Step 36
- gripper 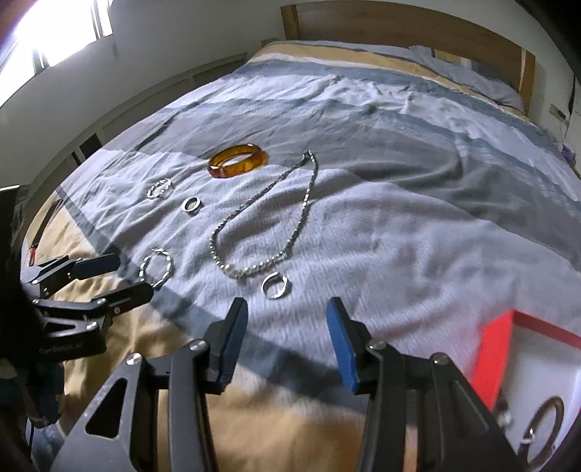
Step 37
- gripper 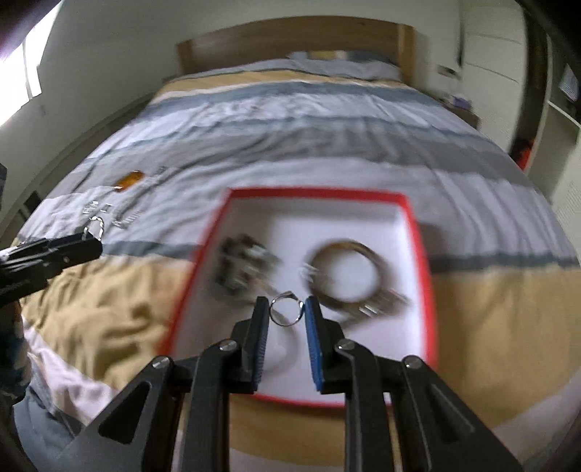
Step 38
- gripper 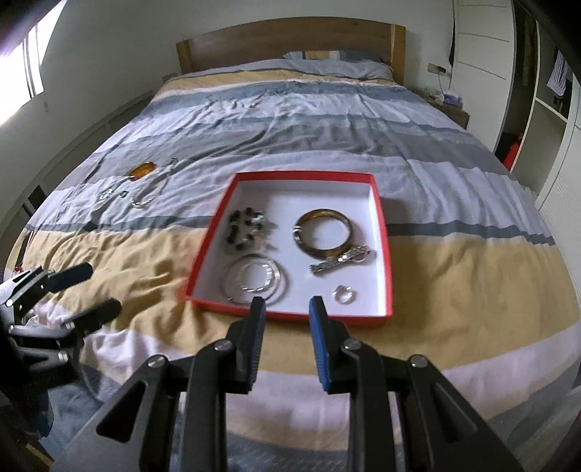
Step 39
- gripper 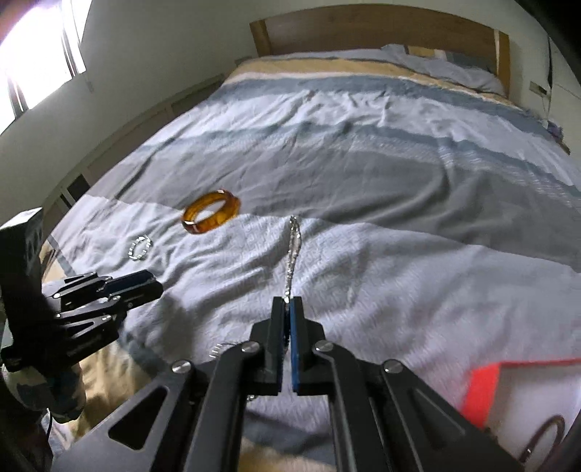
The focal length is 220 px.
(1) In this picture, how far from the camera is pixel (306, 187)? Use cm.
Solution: 25.7
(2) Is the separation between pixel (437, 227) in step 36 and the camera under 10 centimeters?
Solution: No.
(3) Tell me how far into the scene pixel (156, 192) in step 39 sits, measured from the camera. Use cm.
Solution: 34.5
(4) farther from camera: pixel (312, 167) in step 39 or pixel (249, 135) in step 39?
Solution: pixel (249, 135) in step 39
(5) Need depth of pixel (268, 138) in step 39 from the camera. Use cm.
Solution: 37.9
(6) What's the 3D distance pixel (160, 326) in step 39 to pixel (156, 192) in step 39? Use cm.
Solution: 26.5
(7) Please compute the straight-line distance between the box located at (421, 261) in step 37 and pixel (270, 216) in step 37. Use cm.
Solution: 17.3
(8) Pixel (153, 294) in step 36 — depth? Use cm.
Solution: 15.3
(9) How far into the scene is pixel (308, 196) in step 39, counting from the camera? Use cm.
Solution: 24.6
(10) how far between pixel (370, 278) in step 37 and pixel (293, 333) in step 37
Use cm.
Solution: 8.8
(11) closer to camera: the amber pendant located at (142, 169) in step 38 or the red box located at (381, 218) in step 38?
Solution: red box
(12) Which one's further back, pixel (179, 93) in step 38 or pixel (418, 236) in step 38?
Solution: pixel (179, 93) in step 38
